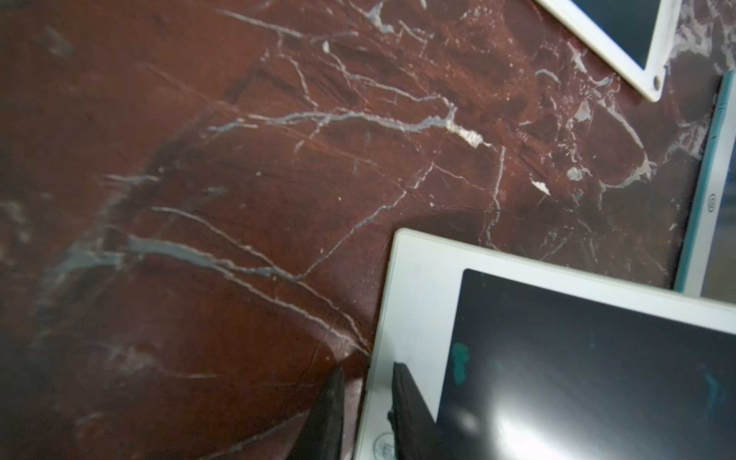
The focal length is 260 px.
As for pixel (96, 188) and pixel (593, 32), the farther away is pixel (593, 32).
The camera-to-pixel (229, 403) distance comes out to 8.4 cm.
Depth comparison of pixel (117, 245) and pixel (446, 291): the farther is pixel (446, 291).
